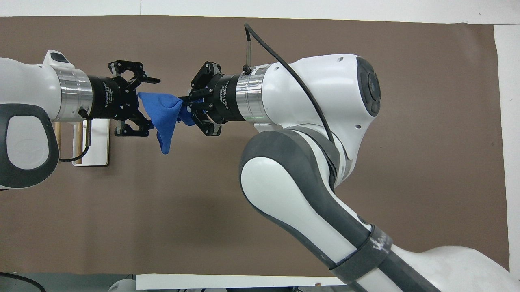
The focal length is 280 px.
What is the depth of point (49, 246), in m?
0.819
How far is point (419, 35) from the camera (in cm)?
88.4
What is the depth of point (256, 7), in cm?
88.9
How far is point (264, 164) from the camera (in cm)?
28.1
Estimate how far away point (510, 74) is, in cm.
87.6
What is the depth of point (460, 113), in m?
0.856
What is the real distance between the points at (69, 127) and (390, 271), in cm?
93.7
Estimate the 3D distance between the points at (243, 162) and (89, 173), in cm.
73.7
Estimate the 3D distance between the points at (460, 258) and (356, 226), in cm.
11.8
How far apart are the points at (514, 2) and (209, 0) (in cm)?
98.1
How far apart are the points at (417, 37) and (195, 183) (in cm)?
83.7
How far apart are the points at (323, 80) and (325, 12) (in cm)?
69.0
